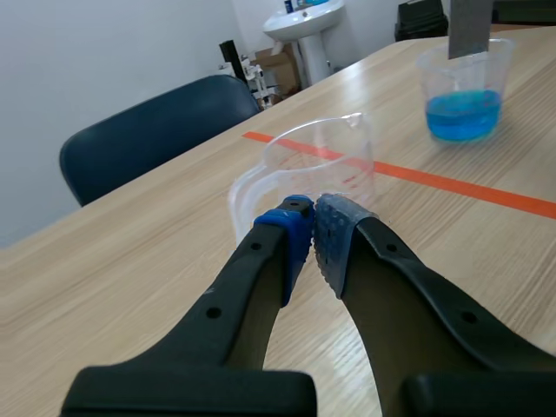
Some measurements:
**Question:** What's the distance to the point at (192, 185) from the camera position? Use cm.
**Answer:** About 48.5cm.

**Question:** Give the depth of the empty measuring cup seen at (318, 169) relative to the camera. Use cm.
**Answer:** About 24.1cm.

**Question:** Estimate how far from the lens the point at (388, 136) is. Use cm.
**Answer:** About 44.1cm.

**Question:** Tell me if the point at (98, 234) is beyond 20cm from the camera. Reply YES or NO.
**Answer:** YES.

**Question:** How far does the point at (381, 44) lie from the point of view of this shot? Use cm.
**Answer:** About 241.6cm.

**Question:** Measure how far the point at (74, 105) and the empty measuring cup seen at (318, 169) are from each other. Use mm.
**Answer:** About 2150mm.

